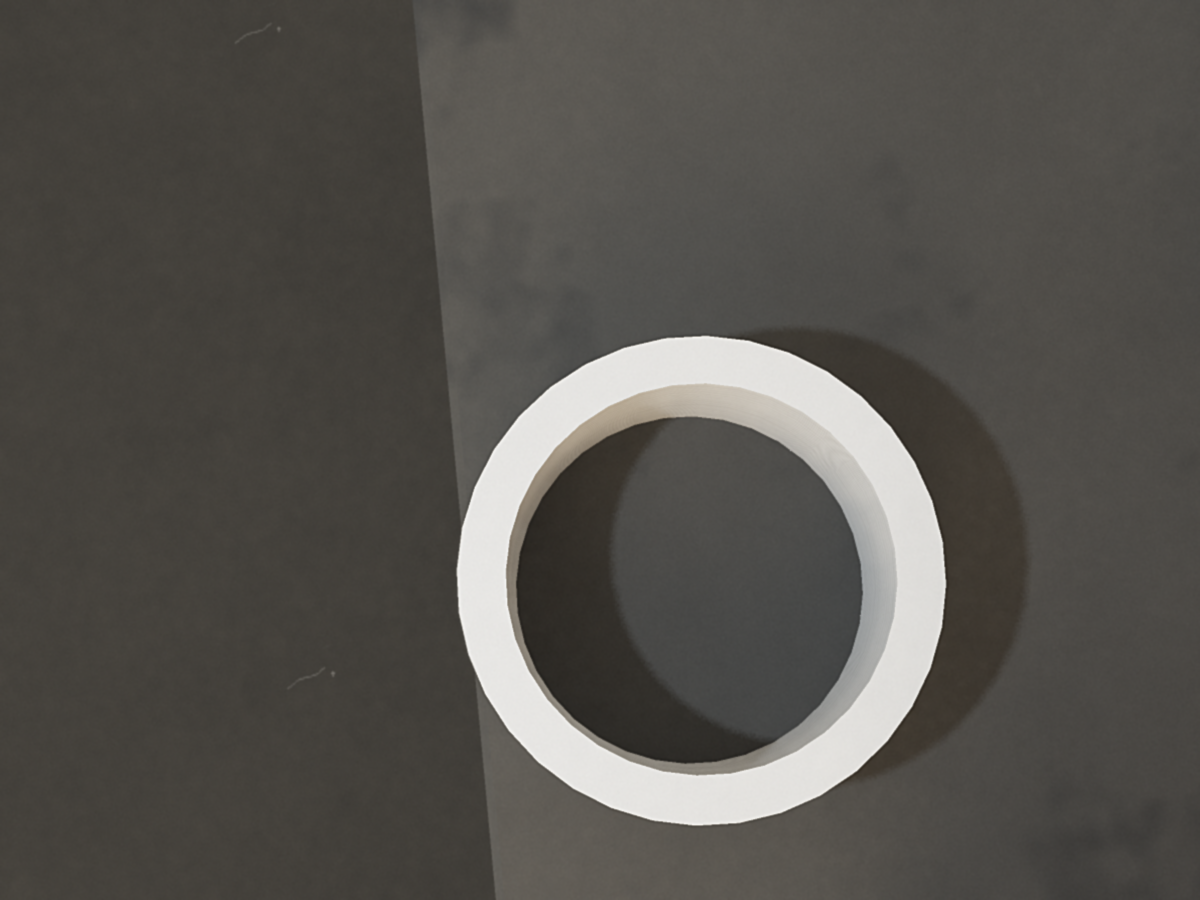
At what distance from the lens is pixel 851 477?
38.3cm

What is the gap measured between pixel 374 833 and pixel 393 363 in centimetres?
25.7

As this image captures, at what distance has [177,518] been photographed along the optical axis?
103.8 cm

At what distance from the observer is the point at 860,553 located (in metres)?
0.411

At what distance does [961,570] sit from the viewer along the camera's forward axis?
0.413 meters

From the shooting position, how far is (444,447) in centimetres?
104.3

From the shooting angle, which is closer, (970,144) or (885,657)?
(885,657)

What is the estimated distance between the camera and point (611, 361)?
37.0 cm

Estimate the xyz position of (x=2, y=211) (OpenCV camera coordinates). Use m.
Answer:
(-0.335, -0.134, 1.058)

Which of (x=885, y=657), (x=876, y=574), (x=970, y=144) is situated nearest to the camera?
(x=885, y=657)

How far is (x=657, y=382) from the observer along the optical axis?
370mm

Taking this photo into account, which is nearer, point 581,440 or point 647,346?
point 647,346

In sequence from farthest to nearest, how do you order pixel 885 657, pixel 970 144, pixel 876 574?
pixel 970 144, pixel 876 574, pixel 885 657

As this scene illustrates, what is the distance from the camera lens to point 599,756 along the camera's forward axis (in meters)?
0.361

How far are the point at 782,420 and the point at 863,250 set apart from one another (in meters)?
0.055

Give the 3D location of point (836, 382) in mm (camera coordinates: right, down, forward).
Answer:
(46, -13, 370)

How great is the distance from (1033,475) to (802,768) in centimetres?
9.7

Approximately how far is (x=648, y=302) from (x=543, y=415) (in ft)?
0.203

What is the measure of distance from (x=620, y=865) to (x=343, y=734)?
2.094ft

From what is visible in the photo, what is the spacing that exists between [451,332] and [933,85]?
0.401 ft

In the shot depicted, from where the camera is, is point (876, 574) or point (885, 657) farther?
point (876, 574)

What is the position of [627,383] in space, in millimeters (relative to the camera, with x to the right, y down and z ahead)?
(5, -13, 370)

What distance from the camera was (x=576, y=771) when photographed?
0.361m
